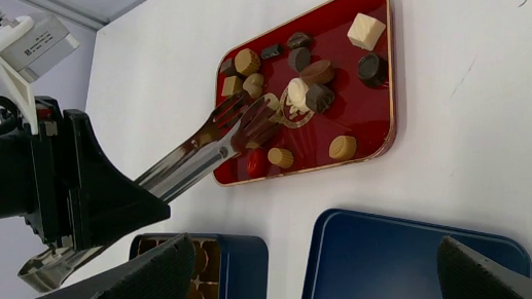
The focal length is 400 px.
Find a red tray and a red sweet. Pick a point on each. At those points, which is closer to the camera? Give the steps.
Red tray: at (362, 112), depth ≈ 37.0 cm
Red sweet: at (256, 161), depth ≈ 43.6 cm
Compare the depths: 37.0 < 43.6
Closer: red tray
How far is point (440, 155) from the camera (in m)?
0.32
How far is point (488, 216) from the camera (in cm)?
29.0
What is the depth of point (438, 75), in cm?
32.9
